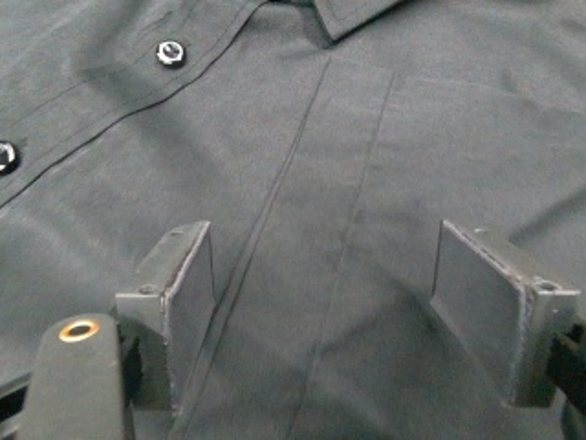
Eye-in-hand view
What's the range from the camera to the surface at 336,411? Tell me briefly. -> Maybe 11.0cm.
How far does the surface at 185,169 lie from the point of view of this shot? Tell me briefly. -> Around 13.9cm.
Tell me the distance between the camera and the surface at 198,215. Tell me briefly. -> Estimated at 13.3cm.
camera to the surface at 171,35 distance pls
Answer in a sentence. -> The camera is 16.0cm from the surface at 171,35.
I'm trying to figure out if the surface at 55,142 or the surface at 162,343 is closer to the camera. Which? Tell me briefly. -> Going with the surface at 162,343.
Guess how far the surface at 533,371 is from the lens. Tell me briefly. -> Roughly 7.0cm.
Judging from the image, how far is the surface at 336,411 from the surface at 533,371? Tell me briefly. -> Roughly 5.7cm.
